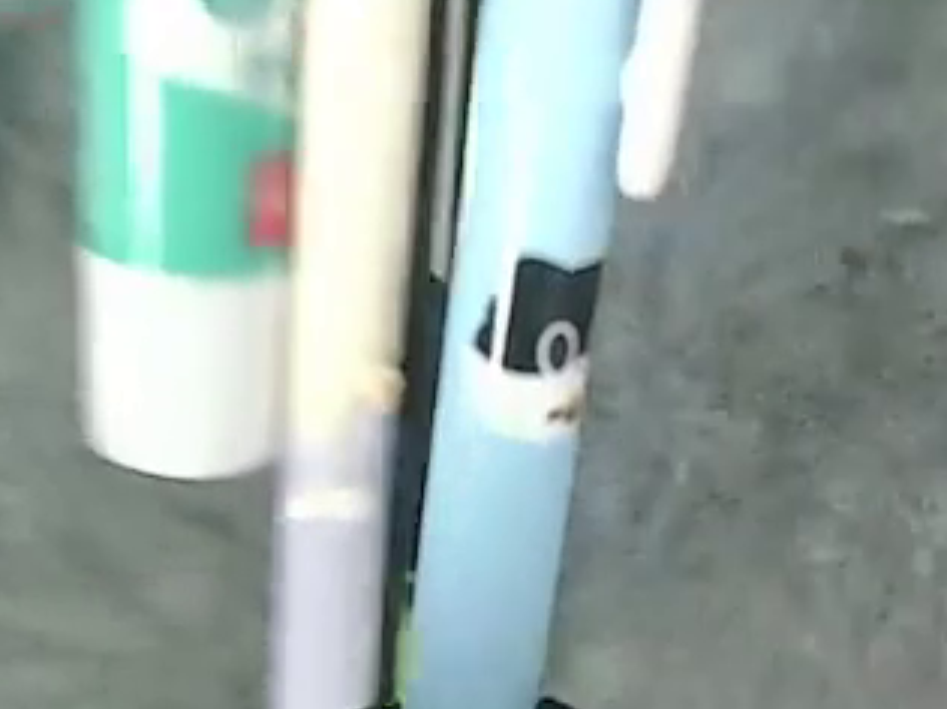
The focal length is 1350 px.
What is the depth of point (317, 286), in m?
0.139
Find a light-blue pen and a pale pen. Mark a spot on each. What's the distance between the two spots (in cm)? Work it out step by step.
Light-blue pen: at (497, 413), depth ≈ 11.5 cm
Pale pen: at (338, 175), depth ≈ 13.4 cm
Difference across the image ≈ 3.0 cm
Depth difference = 13.4 - 11.5 = 1.9 cm
Straight-line distance = √(difference across the image² + depth difference²) = √(3.0² + 1.9²) = 3.6 cm
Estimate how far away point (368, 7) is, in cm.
12.6
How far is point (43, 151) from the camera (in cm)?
14.7
